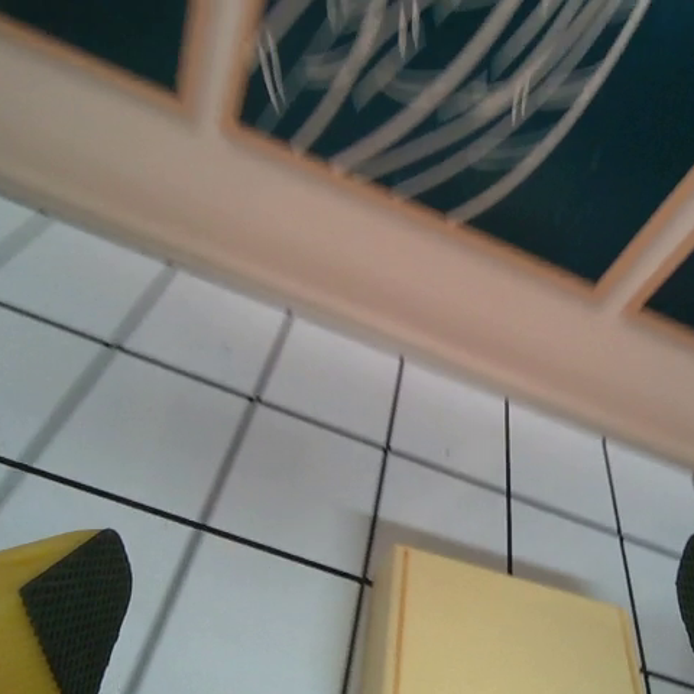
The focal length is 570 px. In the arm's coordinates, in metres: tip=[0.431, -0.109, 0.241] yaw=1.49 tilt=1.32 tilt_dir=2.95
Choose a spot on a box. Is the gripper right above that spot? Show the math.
Box: at (506, 636)
Going straight down, the gripper lands: below the image
Offset right in the image ≈ 0.145 m
Offset up in the image ≈ 0.077 m
Image right, in the arm's axes = (cos(yaw), sin(yaw)) = (cos(1.49), sin(1.49)) = (0.081, 0.997)
Image up, in the arm's axes = (-sin(yaw), cos(yaw)) = (-0.997, 0.081)
Move = offset right * image right + offset up * image up = 0.145 * (0.081, 0.997) + 0.077 * (-0.997, 0.081) = (-0.065, 0.151) m
Target = tip + move = (0.431, -0.109) + (-0.065, 0.151) = (0.366, 0.042) m
Length of the move = sqrt((-0.065)^2 + 0.151^2) = 0.164 m
Lined up (within 0.02 m)? 0.164 >= 0.02, so no
